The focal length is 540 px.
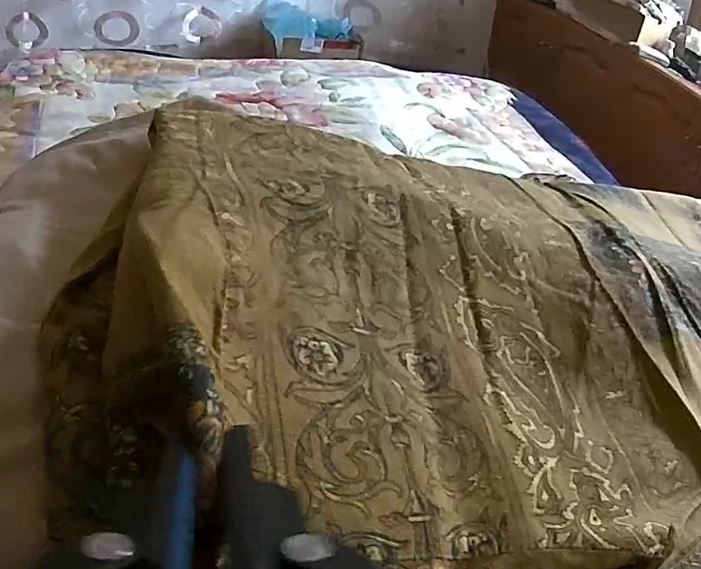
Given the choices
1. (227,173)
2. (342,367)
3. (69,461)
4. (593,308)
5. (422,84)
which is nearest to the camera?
(69,461)

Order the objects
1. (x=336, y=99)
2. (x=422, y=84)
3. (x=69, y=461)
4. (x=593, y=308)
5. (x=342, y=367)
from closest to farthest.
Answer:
(x=69, y=461)
(x=342, y=367)
(x=593, y=308)
(x=336, y=99)
(x=422, y=84)

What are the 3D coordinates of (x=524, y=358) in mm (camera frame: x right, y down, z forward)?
(74, 29, 216)

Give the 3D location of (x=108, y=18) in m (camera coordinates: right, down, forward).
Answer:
(-0.775, -0.941, 1.568)

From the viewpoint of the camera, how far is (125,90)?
0.98 m

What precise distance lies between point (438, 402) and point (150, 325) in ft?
0.32

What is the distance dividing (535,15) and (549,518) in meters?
2.16

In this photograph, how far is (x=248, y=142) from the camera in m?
0.25

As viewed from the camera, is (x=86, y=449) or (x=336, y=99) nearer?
(x=86, y=449)

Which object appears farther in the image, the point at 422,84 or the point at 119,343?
the point at 422,84

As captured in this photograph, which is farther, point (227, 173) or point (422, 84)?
point (422, 84)

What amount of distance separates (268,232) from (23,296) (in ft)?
0.30

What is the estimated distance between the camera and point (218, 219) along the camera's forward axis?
0.19 meters

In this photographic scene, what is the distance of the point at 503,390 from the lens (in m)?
0.20

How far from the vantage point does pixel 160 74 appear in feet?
3.56

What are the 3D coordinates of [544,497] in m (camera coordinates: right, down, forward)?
(0.071, 0.070, 0.169)

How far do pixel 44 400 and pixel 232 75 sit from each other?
3.739 feet

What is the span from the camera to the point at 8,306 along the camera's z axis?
0.500 feet

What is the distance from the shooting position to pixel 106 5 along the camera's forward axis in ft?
5.04

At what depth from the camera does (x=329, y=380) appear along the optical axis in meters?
0.16

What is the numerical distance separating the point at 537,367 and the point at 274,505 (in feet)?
0.52

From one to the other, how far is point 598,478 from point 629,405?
5.1 cm

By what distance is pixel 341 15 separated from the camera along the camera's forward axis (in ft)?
6.10
